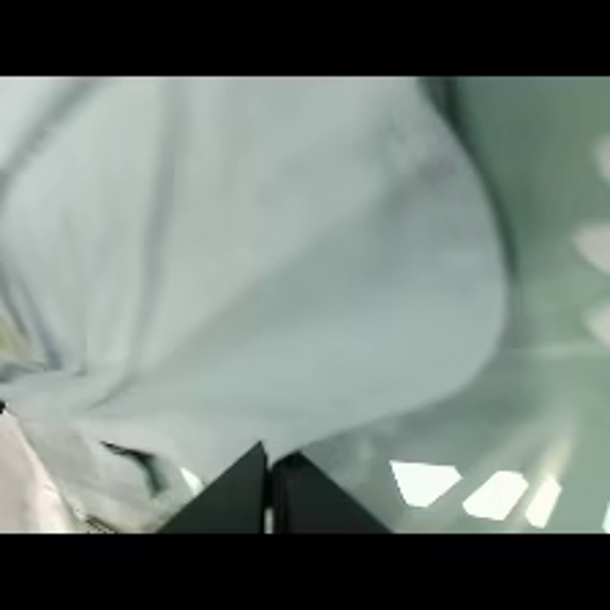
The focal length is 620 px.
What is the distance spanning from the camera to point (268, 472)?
6.87 inches

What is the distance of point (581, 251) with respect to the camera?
0.172 metres

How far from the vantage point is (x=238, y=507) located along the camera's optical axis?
144 mm

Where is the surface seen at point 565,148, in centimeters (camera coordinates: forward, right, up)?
(16.4, 7.9, 5.0)

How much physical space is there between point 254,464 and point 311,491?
26 mm

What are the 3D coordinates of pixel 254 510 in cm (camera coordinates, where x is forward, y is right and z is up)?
(14.7, -0.2, -4.0)

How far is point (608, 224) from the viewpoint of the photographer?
164 millimetres

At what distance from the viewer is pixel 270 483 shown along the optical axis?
0.587 ft

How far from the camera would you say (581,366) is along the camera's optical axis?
0.187m

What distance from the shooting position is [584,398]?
0.191 meters

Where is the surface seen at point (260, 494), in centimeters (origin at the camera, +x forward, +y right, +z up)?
(15.8, -0.1, -3.9)

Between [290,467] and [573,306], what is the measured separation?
0.094 meters

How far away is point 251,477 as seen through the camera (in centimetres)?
16.4

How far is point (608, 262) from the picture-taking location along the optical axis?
0.168m

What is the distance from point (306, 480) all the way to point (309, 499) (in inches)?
0.48
